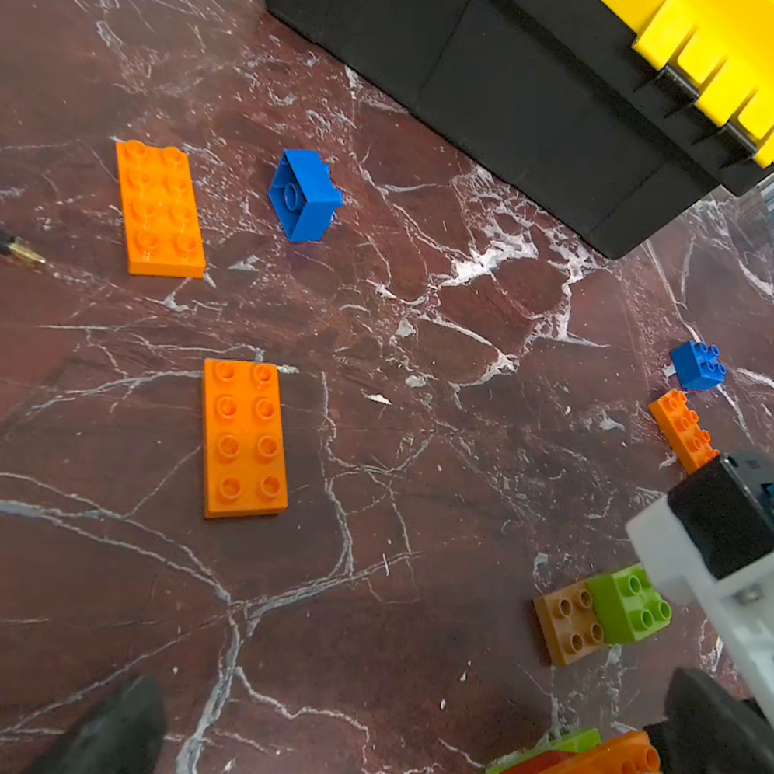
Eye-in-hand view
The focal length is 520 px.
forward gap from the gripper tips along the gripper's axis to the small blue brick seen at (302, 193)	8.9 inches
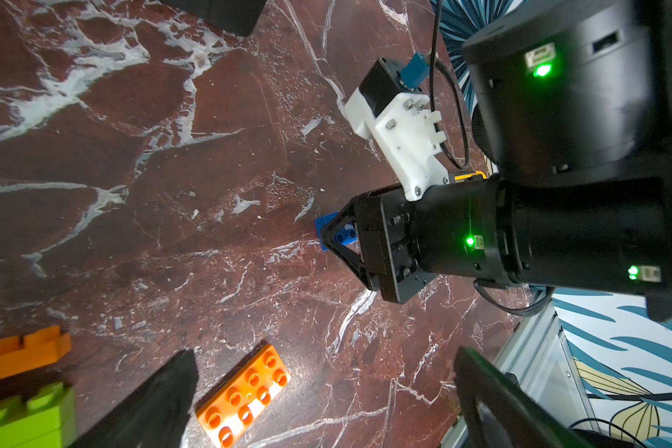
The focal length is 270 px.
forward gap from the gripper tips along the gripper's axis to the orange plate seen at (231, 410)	1.8 inches
